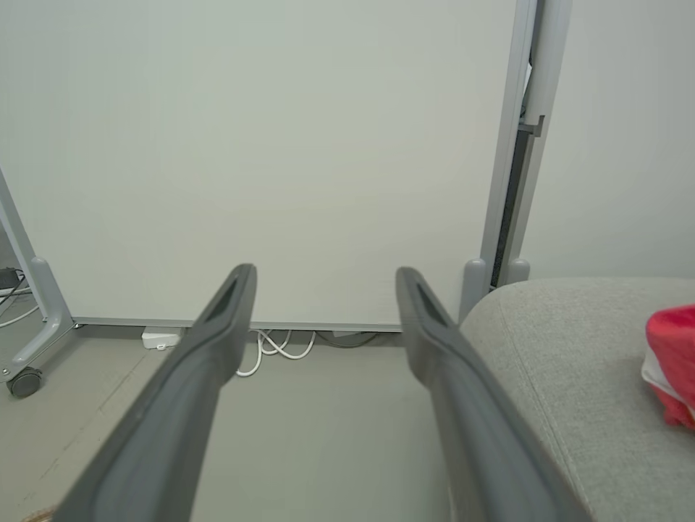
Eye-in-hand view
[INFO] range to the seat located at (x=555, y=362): 0.31m
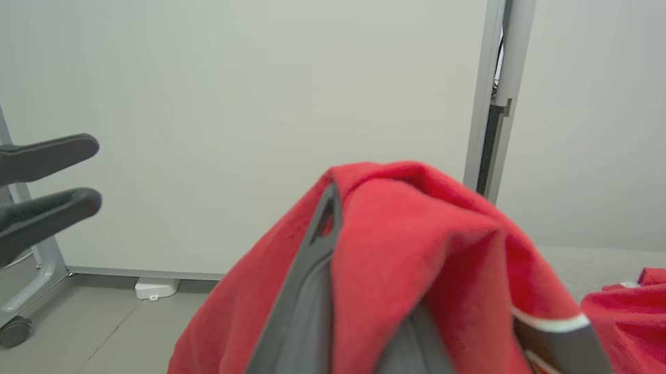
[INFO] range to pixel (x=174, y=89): 0.66m
